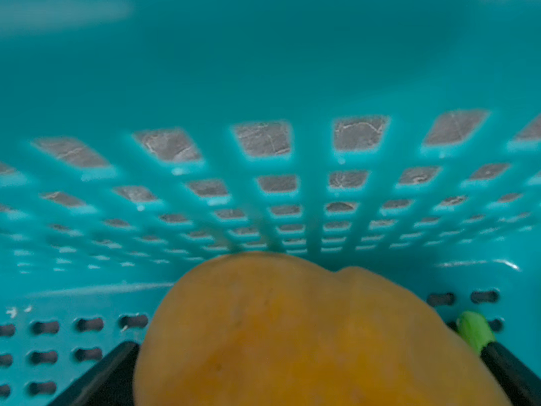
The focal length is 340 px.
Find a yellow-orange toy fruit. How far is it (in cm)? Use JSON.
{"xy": [320, 371], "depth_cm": 6.3}
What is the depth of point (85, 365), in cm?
11.4
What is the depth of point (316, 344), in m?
0.066
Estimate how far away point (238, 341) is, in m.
0.067
